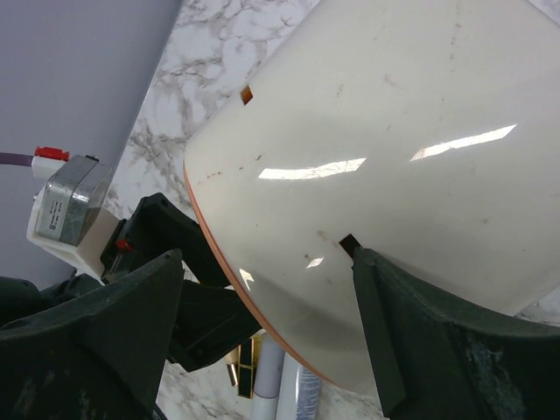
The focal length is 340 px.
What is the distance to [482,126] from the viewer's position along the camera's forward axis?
5.05 inches

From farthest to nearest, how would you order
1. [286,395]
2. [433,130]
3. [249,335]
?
[286,395], [249,335], [433,130]

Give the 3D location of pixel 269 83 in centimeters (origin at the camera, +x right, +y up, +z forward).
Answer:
(-0.7, 7.0, 18.7)

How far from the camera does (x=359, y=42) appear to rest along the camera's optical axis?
153 mm

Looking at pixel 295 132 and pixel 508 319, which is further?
pixel 295 132

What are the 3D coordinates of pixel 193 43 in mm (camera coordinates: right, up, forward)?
(-160, 305, 614)

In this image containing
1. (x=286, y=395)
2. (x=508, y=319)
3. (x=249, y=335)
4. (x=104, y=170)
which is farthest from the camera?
(x=286, y=395)

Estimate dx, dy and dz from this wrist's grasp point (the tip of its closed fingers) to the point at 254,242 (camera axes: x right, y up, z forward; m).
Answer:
(-0.008, 0.005, 0.018)

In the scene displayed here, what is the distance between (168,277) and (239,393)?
366 mm

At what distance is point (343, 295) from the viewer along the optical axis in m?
0.15

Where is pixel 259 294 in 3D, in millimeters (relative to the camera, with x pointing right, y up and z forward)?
(-11, -40, 166)

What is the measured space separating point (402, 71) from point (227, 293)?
6.85 inches

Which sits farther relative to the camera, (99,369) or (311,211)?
(311,211)

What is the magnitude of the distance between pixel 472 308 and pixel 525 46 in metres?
0.10

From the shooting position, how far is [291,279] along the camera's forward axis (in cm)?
16.0

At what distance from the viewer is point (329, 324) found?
6.24 inches

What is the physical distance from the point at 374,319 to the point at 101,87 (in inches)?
28.13

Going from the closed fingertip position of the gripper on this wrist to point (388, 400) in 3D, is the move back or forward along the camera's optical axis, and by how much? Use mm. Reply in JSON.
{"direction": "back", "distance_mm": 43}

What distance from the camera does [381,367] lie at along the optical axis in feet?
0.37

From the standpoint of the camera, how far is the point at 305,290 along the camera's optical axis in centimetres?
15.8

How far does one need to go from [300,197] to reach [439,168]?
60 mm

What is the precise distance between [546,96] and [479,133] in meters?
0.02

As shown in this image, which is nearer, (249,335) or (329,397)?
(249,335)

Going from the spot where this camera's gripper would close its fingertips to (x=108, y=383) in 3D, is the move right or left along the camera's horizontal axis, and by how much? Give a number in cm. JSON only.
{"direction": "left", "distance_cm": 3.8}

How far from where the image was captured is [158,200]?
10.57 inches

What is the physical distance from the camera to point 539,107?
0.400ft

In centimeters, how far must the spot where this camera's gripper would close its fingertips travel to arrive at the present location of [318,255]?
2.3
